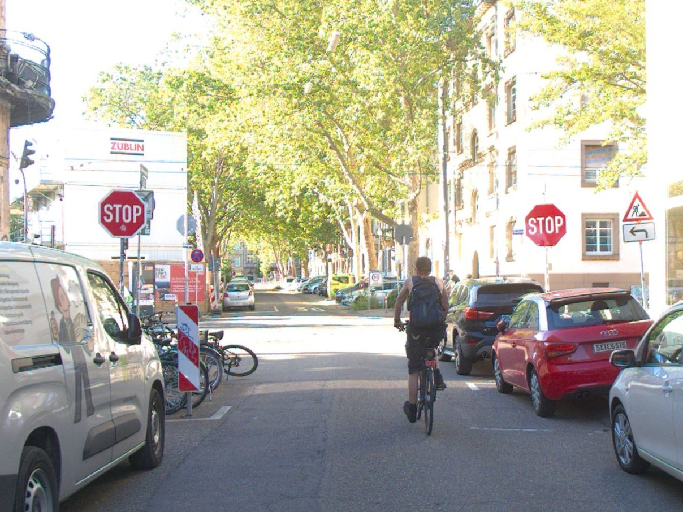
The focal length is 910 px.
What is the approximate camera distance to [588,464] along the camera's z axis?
785 centimetres

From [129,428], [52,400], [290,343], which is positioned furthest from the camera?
[290,343]

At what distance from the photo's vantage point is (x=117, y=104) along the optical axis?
76.5 meters

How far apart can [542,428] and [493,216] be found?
3778cm

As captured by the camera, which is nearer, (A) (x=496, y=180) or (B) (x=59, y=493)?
(B) (x=59, y=493)

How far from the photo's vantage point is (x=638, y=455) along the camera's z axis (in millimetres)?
7549

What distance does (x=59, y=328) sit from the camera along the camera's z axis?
5.68 metres

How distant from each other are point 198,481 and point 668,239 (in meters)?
12.1

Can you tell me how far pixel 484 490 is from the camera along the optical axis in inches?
266

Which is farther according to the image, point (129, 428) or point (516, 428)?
point (516, 428)

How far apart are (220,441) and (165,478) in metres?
1.68

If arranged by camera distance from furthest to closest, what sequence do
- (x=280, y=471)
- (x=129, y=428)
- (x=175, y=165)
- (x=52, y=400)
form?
(x=175, y=165), (x=280, y=471), (x=129, y=428), (x=52, y=400)

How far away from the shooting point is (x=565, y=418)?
10605 mm

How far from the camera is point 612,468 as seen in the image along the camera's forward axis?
7.73 metres

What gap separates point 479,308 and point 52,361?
10.9 metres

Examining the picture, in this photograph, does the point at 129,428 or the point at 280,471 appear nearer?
the point at 129,428

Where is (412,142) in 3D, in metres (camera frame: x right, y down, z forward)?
(2.97, -4.54, 38.26)

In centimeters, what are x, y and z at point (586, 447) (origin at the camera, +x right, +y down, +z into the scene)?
(236, 176, 866)

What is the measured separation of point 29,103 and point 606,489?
12.5m

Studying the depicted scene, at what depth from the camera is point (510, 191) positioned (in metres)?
43.8

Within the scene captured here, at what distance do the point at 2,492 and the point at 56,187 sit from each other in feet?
146

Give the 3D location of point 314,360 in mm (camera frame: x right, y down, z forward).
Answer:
(-538, 2005, 18450)

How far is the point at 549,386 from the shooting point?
10589 millimetres
